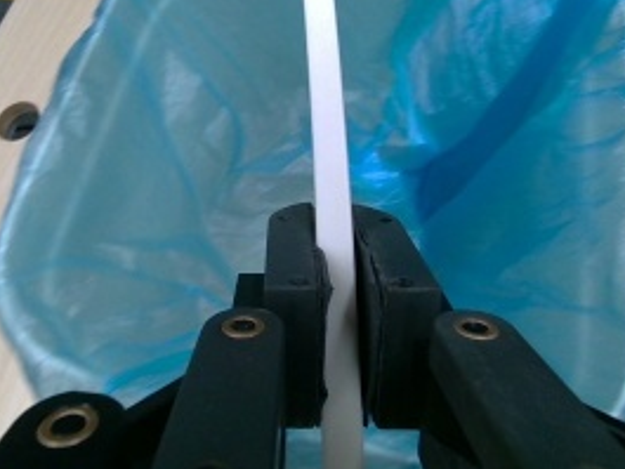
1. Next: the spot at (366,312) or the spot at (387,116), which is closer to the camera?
the spot at (366,312)
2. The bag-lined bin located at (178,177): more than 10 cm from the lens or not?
yes
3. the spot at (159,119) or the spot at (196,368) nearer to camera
the spot at (196,368)
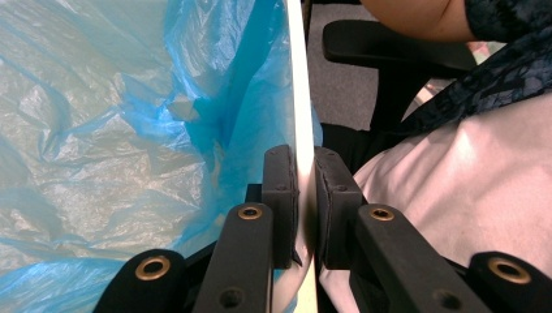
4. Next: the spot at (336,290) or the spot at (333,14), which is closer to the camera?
the spot at (336,290)
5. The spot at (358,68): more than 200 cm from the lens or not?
no
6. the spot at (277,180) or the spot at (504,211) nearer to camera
the spot at (277,180)
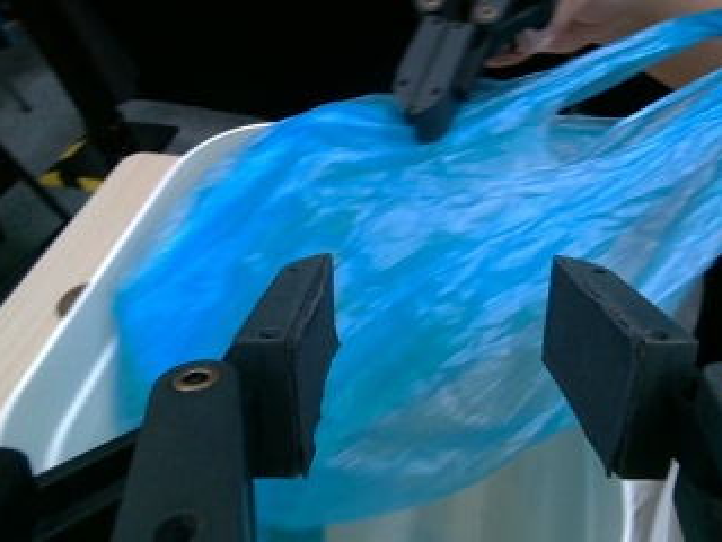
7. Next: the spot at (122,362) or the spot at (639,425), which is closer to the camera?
the spot at (639,425)
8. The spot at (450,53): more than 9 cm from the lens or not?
yes
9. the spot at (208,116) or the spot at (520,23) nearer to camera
the spot at (520,23)
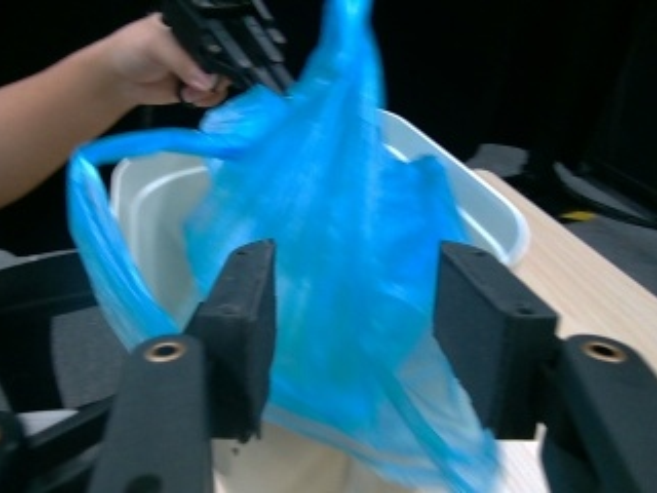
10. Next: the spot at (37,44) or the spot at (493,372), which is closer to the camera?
the spot at (493,372)
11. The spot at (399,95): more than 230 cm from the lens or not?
no
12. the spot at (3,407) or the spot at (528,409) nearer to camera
the spot at (528,409)
